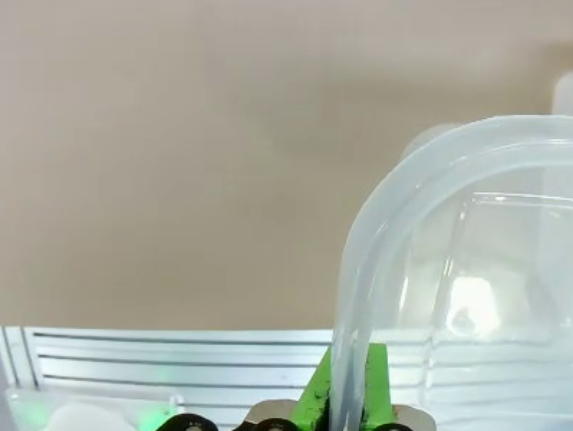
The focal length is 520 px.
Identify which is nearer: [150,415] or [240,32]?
[240,32]

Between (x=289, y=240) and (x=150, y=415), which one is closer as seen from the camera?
(x=289, y=240)

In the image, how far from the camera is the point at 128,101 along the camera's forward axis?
13.99 inches

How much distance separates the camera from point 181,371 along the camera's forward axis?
1.905 feet

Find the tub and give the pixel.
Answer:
[547, 257]

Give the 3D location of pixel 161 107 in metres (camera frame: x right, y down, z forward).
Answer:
(-0.088, -0.077, 0.356)

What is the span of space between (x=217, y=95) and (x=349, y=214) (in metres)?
0.127

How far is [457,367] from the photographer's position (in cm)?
22.7

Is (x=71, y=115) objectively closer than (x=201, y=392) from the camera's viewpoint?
Yes

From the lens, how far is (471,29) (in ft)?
1.098

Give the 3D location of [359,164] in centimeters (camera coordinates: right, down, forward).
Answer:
(5.1, -3.6, 36.5)

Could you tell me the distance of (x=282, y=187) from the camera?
1.219 ft

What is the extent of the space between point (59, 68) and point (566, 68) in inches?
14.68

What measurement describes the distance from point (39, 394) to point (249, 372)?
282 mm

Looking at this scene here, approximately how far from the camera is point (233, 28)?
0.340 meters

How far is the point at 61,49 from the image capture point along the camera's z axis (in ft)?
1.131

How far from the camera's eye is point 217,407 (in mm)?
591

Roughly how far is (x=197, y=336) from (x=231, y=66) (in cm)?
32.6
